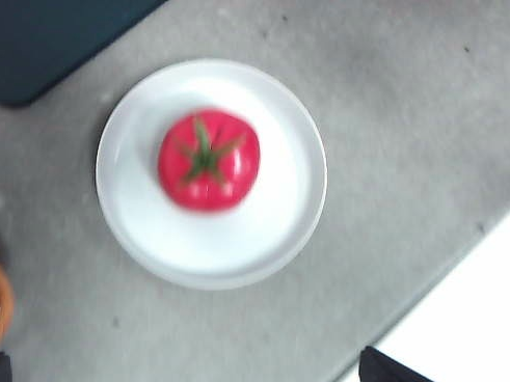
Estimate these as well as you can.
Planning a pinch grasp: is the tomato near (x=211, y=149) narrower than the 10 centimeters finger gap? Yes.
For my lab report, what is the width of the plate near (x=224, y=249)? Approx. 18.8 centimeters.
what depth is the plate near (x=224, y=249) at Approx. 38.7 centimeters.
